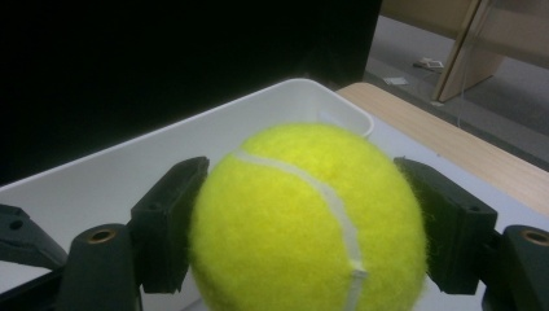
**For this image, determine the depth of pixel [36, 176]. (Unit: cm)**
18.0 cm

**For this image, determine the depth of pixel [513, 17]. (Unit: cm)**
115.7 cm

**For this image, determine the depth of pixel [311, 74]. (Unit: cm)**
139.7 cm

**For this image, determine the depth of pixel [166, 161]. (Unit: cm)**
22.6 cm

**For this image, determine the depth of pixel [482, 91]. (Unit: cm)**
159.6 cm

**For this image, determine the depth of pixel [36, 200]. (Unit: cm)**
18.5 cm

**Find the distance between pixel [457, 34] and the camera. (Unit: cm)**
131.7 cm

